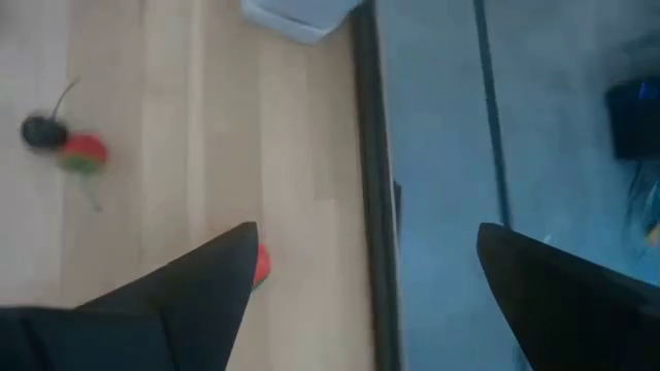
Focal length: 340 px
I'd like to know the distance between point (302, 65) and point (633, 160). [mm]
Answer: About 2533 millimeters.
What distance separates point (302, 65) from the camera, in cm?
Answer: About 32.2 centimeters.
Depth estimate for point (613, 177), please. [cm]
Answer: About 199.2 centimeters.
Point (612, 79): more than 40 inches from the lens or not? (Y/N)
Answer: Y.
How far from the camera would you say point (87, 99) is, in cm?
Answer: About 24.4 centimeters.
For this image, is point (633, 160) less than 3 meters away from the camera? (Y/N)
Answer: Y.
